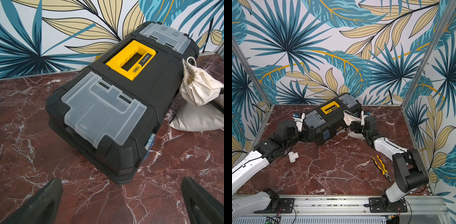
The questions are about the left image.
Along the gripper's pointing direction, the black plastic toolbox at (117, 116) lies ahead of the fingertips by 11.7 cm.
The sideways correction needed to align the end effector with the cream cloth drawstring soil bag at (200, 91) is 16.3 cm right.
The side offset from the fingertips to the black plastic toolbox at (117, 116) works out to 0.7 cm left.
